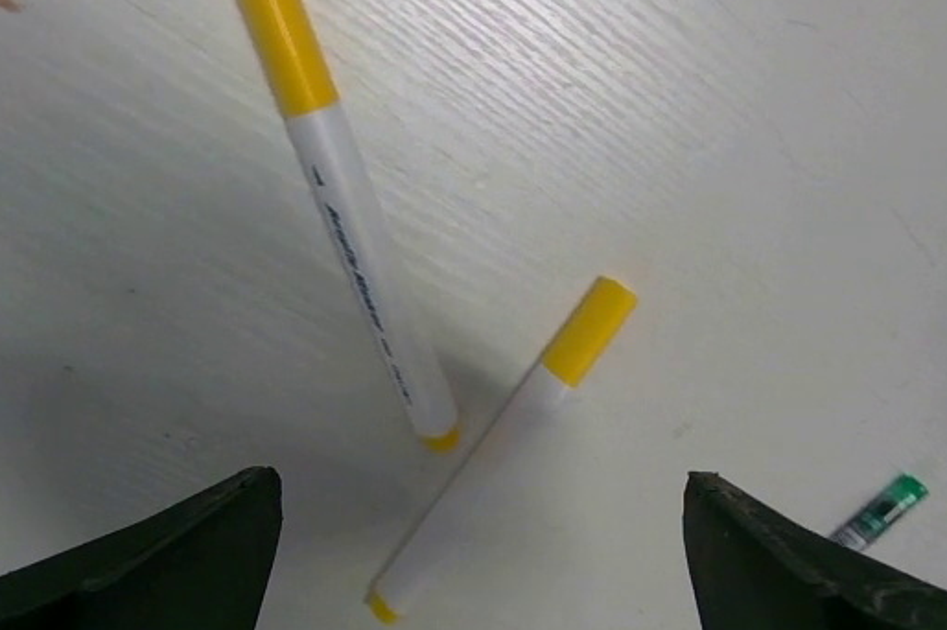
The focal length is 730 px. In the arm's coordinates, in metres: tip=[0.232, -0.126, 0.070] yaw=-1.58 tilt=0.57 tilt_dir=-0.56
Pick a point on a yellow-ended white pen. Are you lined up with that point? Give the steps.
Yellow-ended white pen: at (286, 24)
Spot straight below the gripper: (421, 387)
Offset right in the picture ≈ -0.026 m
Offset up in the picture ≈ 0.088 m
Picture right, in the arm's axes = (cos(yaw), sin(yaw)) = (cos(-1.58), sin(-1.58)) = (-0.009, -1.000)
Picture up, in the arm's axes = (-sin(yaw), cos(yaw)) = (1.000, -0.009)
Move = offset right · picture right + offset up · picture up = -0.026 · (-0.009, -1.000) + 0.088 · (1.000, -0.009) = (0.088, 0.025) m
Target = tip + move = (0.232, -0.126) + (0.088, 0.025) = (0.320, -0.101) m
Distance to move = √(0.088² + 0.025²) = 0.091 m
Lined up (within 0.02 m)? 0.091 ≥ 0.02, so no
